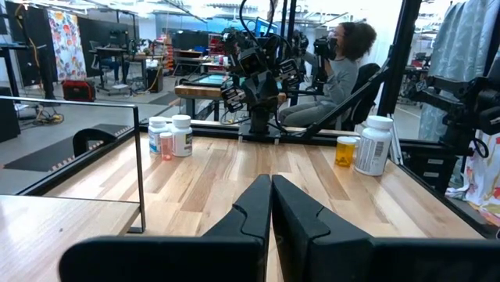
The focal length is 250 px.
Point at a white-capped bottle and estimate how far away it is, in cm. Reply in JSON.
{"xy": [372, 153], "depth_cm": 57.8}
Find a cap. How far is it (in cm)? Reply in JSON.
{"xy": [377, 121], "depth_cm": 56.4}
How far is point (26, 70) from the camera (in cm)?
335.2
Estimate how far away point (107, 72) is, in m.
4.584
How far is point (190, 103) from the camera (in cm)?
182.9
